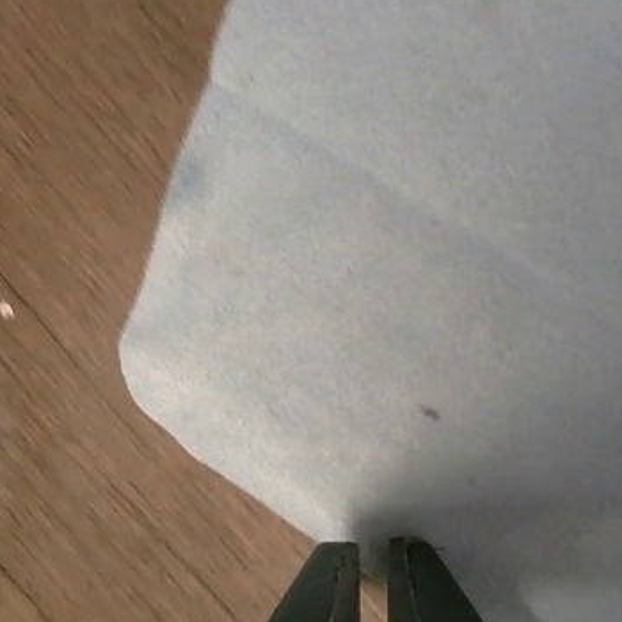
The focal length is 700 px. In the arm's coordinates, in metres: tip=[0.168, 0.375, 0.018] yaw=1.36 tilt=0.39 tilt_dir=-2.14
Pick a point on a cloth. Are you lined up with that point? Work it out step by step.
Cloth: at (539, 272)
Where the gripper would land: (382, 563)
Error right in the picture: about 0.019 m
Error up in the picture: about 0.044 m
Picture right, in the arm's axes = (cos(yaw), sin(yaw)) = (cos(1.36), sin(1.36)) = (0.209, 0.978)
Picture up, in the arm's axes = (-sin(yaw), cos(yaw)) = (-0.978, 0.209)
Move = error right * picture right + error up * picture up = 0.019 * (0.209, 0.978) + 0.044 * (-0.978, 0.209) = (-0.039, 0.028) m
New position = tip + move = (0.168, 0.375) + (-0.039, 0.028) = (0.129, 0.403) m
Length of the move = sqrt((-0.039)^2 + 0.028^2) = 0.048 m
Lined up (within 0.02 m)? 0.048 >= 0.02, so no
